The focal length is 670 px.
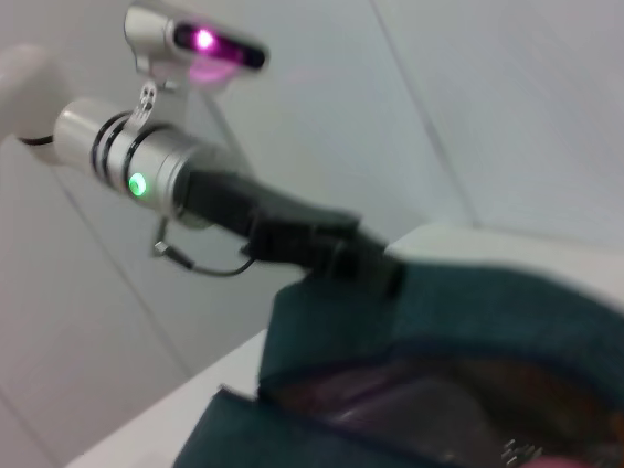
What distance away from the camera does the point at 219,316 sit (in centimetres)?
156.7

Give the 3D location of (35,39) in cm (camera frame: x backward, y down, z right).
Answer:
(-131.3, -38.3, -54.1)

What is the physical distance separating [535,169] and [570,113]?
0.321ft

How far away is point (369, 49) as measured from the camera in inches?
30.84

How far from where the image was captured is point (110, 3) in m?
1.341

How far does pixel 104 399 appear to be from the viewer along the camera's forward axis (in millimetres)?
1545

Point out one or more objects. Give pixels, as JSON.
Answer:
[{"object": "bag", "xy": [473, 314]}]

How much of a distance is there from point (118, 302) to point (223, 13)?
712 mm

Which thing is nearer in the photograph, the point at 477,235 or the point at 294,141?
the point at 477,235

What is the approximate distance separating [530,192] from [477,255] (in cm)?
12.0

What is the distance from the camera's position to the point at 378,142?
90.3cm

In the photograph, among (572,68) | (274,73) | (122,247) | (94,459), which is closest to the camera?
(572,68)

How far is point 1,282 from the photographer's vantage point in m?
1.399

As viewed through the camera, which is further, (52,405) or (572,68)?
(52,405)

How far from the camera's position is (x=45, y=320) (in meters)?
1.451

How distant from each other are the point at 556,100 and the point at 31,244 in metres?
1.144

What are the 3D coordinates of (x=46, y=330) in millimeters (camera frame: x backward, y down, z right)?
(-1459, 210, -576)

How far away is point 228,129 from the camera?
1416mm
